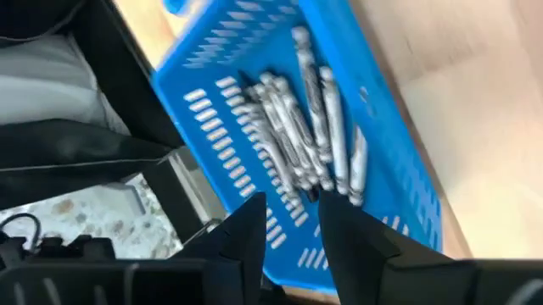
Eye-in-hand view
which one closer to camera, the surface at (383,160) or the surface at (236,247)? Answer in a sentence. -> Depth-wise, of the surface at (383,160) and the surface at (236,247), the nearer is the surface at (236,247).
Where along the depth axis is the surface at (296,87), counting from the camera? Answer in a sentence. -> The camera is separated from the surface at (296,87) by 16.8 centimeters.
Give me the direct distance from the surface at (176,52) to the surface at (236,247). Answer in a sentence. -> Taking depth into account, the surface at (176,52) and the surface at (236,247) are 11.2 centimeters apart.
